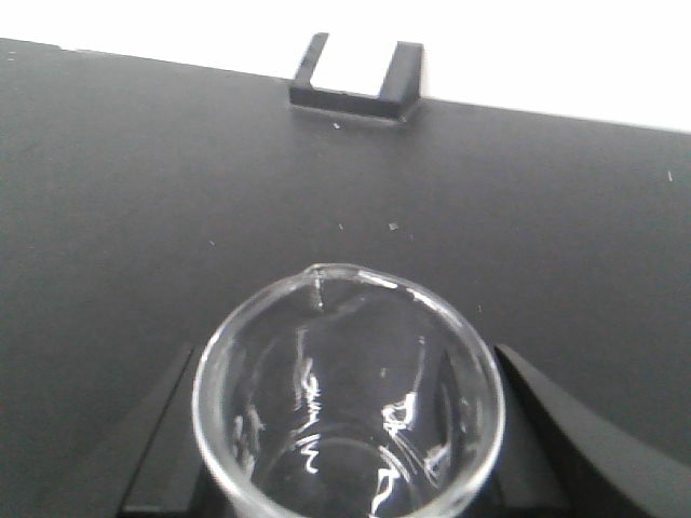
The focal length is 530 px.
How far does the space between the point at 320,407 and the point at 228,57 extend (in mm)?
726

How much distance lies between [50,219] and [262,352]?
414 mm

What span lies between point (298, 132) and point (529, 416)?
1.760 feet

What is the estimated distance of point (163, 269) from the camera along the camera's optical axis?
0.401 metres

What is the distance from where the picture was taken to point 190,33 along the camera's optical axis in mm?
770

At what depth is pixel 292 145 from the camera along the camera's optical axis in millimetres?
573

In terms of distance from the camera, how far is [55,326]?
352mm

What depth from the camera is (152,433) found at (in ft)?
0.275

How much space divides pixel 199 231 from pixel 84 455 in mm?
203

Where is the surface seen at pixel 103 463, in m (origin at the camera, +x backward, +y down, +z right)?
(-0.077, 0.032, -0.034)

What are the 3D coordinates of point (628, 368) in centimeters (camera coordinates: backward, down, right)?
(-32.2, 7.7, 17.0)

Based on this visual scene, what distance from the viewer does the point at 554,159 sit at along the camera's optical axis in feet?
1.784

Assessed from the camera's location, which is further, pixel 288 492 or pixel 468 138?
pixel 468 138

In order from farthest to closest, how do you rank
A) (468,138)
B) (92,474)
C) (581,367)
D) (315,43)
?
(315,43) > (468,138) > (581,367) > (92,474)

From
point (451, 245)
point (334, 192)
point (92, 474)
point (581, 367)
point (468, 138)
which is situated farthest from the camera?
point (468, 138)

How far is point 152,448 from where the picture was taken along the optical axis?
0.264 feet

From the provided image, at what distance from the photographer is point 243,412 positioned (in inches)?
4.21

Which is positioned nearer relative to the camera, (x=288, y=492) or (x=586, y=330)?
(x=288, y=492)

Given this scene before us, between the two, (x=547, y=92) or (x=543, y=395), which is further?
(x=547, y=92)

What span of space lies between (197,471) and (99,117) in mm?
640

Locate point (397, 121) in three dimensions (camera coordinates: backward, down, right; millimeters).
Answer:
(-620, -138, 63)

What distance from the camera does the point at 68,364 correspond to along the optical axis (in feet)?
1.070

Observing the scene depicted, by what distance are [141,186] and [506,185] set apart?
0.341 meters
